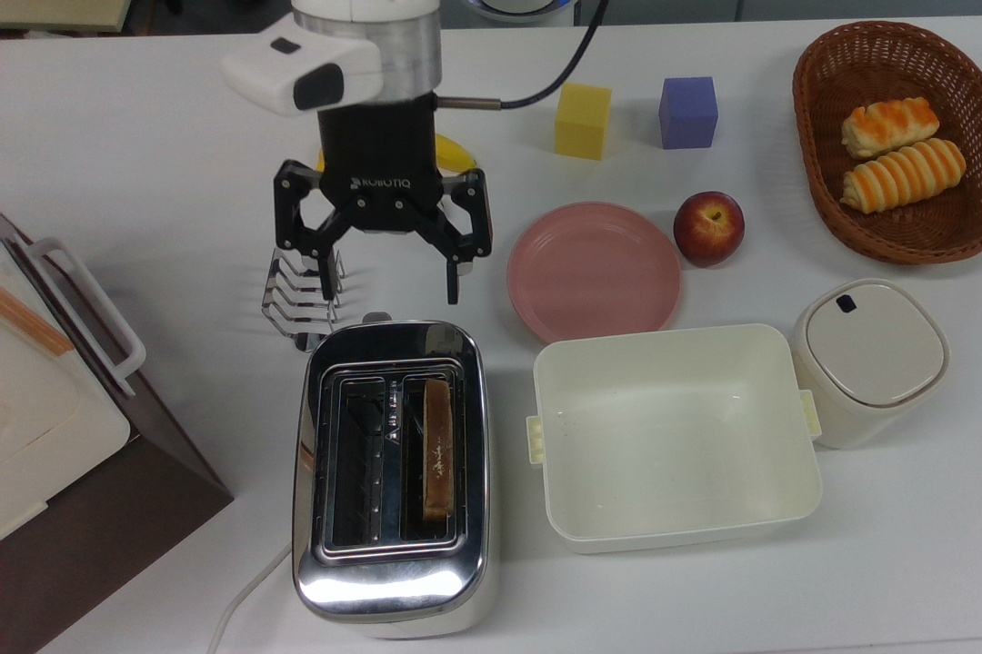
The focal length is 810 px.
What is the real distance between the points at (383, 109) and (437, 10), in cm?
6.9
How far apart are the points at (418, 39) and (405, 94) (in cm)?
4.0
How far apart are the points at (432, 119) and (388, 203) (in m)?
0.067
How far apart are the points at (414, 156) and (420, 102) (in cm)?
3.5
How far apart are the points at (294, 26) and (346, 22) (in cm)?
3.9
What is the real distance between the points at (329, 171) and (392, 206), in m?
0.048
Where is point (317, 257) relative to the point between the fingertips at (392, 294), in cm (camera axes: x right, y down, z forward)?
-4.6, -2.6, -3.6
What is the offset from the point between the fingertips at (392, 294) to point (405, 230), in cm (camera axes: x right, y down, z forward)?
2.0, -4.4, -4.4
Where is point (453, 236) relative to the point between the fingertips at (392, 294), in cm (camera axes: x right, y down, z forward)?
5.0, -4.2, -2.0
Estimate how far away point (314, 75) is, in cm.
45.3
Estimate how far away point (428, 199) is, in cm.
56.3
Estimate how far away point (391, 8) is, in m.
0.461
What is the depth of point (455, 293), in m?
0.615
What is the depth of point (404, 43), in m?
0.475
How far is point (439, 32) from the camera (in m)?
0.501
